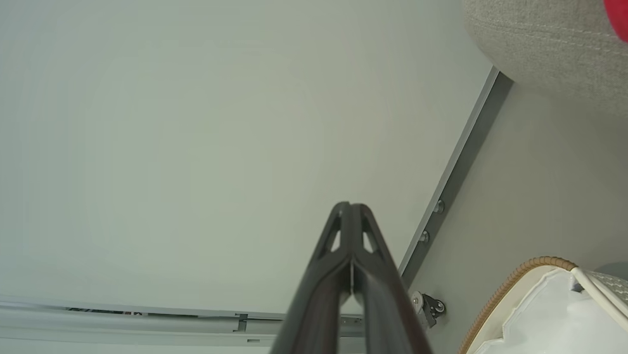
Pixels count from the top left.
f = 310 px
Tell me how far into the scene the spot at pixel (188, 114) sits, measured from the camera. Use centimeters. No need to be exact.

About 60 centimeters

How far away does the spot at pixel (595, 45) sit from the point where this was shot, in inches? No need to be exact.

About 6 inches

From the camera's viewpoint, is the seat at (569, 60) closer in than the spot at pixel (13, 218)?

Yep

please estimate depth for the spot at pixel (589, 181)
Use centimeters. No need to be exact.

About 44 centimeters

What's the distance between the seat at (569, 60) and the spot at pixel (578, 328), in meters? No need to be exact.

About 0.38 meters

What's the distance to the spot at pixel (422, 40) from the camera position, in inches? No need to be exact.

About 22 inches

